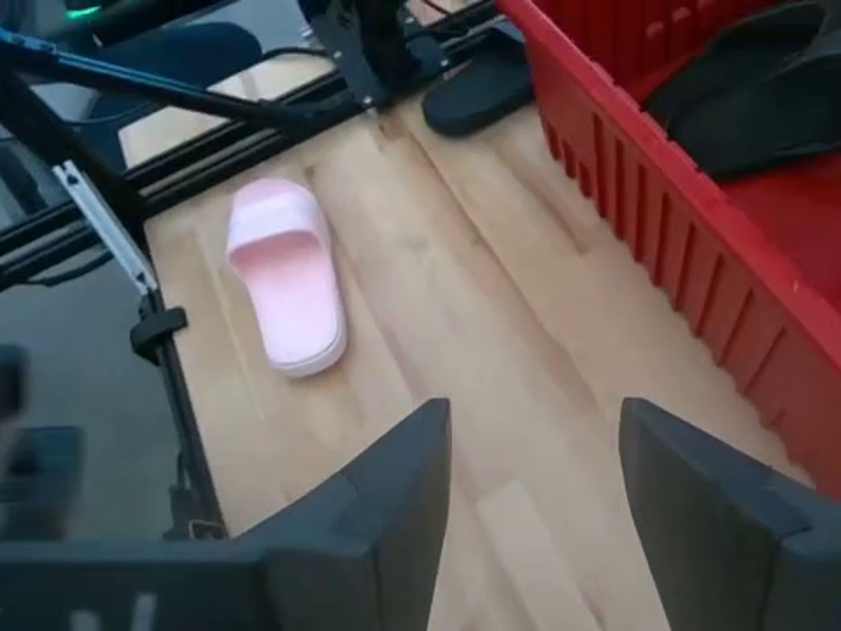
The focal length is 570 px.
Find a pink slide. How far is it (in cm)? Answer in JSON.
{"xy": [277, 248], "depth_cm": 59.3}
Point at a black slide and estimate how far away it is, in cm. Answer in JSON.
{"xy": [487, 88], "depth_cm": 67.4}
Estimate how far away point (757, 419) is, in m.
0.475
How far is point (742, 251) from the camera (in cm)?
33.1
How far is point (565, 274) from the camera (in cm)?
56.7
